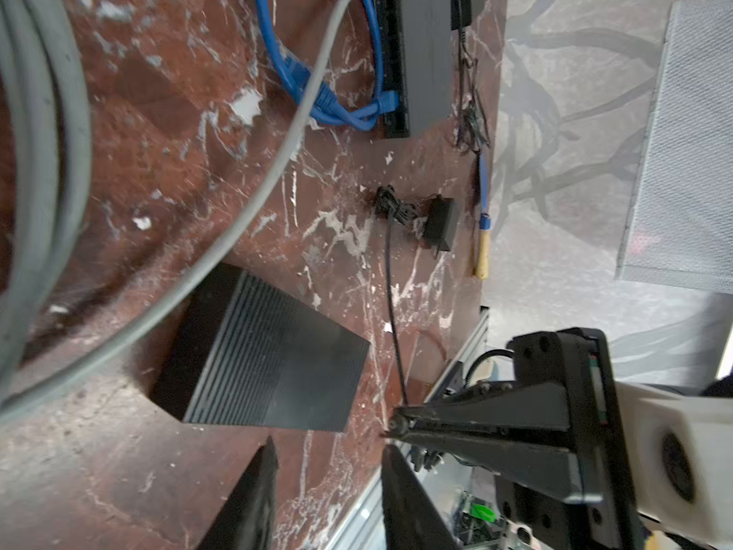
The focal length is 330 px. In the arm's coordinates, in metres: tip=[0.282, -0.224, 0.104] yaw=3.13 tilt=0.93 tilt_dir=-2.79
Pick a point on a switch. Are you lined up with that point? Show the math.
Switch: pixel (268, 360)
Going straight down, the gripper lands at: (194, 388)
Offset right in the picture ~ 0.041 m
Offset up in the picture ~ -0.002 m
Picture right, in the arm's axes = (cos(yaw), sin(yaw)) = (cos(3.13), sin(3.13)) = (-1.000, 0.012)
Picture up, in the arm's axes = (-sin(yaw), cos(yaw)) = (-0.012, -1.000)
Move = offset right * picture right + offset up * picture up = 0.041 * (-1.000, 0.012) + (-0.002) * (-0.012, -1.000) = (-0.041, 0.002) m
Target = tip + move = (0.282, -0.224) + (-0.041, 0.002) = (0.241, -0.222) m
Distance to move = sqrt((-0.041)**2 + 0.002**2) = 0.041 m
Lined up (within 0.02 m)? 0.041 >= 0.02, so no
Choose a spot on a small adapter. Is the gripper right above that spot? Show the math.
Small adapter: pixel (437, 223)
Going straight down, the gripper lands at: (194, 388)
Offset right in the picture ~ 0.308 m
Offset up in the picture ~ 0.061 m
Picture right, in the arm's axes = (cos(yaw), sin(yaw)) = (cos(3.13), sin(3.13)) = (-1.000, 0.012)
Picture up, in the arm's axes = (-sin(yaw), cos(yaw)) = (-0.012, -1.000)
Move = offset right * picture right + offset up * picture up = 0.308 * (-1.000, 0.012) + 0.061 * (-0.012, -1.000) = (-0.309, -0.057) m
Target = tip + move = (0.282, -0.224) + (-0.309, -0.057) = (-0.027, -0.281) m
Distance to move = sqrt((-0.309)**2 + (-0.057)**2) = 0.314 m
Lined up (within 0.02 m)? 0.314 >= 0.02, so no
